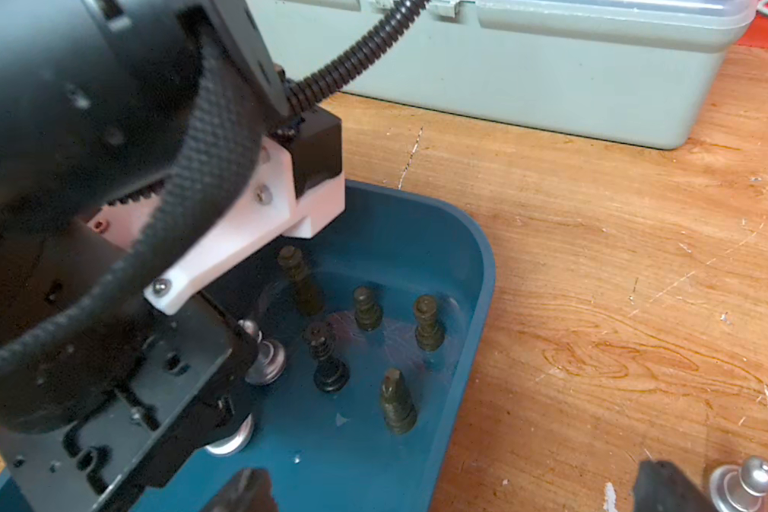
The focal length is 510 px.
Give the straight-line distance between the grey-green box located at <490, 87> and the tool tip. [m] Answer in JSON.
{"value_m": 0.330}
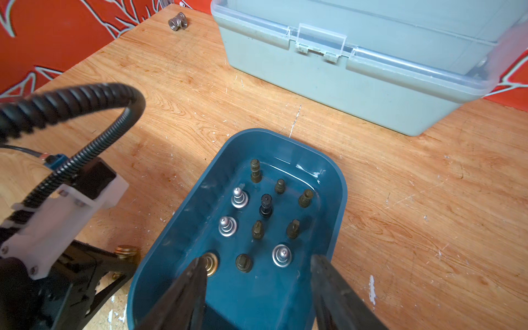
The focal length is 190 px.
Give the straight-line distance between the shallow teal plastic box located at <182, 211> and the tool tip. [m] Answer in JSON.
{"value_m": 0.146}
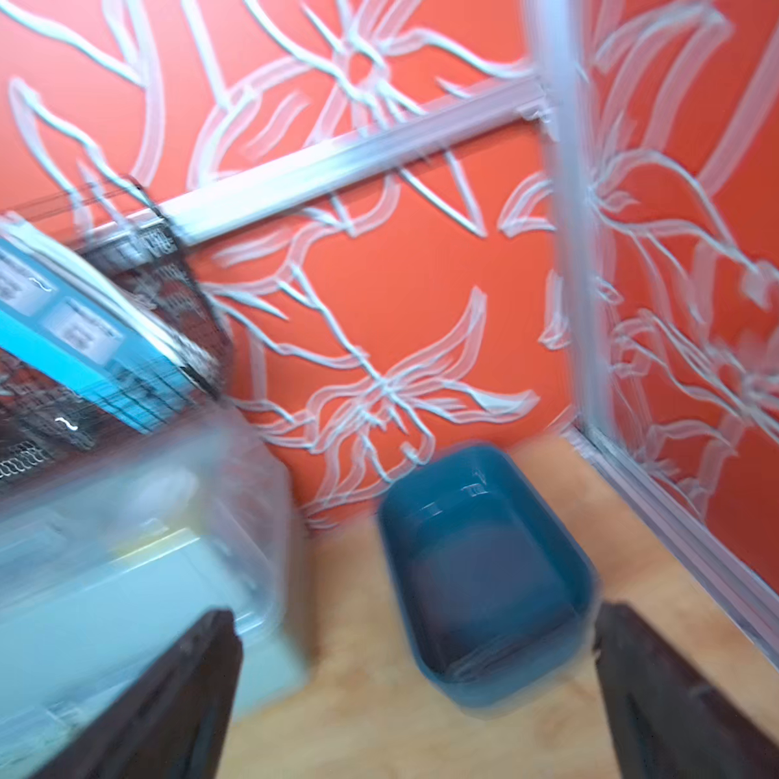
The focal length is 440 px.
Give the straight-line distance between the storage box located at <480, 574> and the tool tip. [m] Answer in JSON.
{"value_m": 0.396}
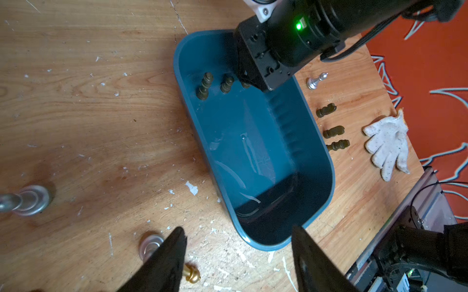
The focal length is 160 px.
Give the straight-line distance between the storage box located at <252, 151> and the tool tip. [m] Answer in JSON.
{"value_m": 0.168}
